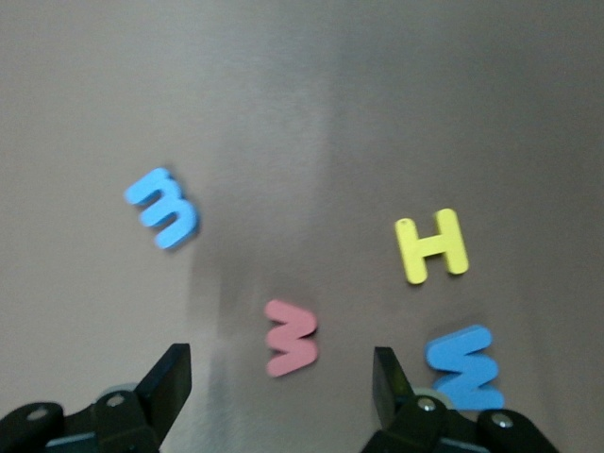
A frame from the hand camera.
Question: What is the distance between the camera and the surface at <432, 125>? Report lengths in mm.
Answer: 184 millimetres

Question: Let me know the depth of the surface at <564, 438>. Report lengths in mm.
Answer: 175 millimetres

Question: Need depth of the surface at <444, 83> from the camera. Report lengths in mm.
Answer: 185 millimetres

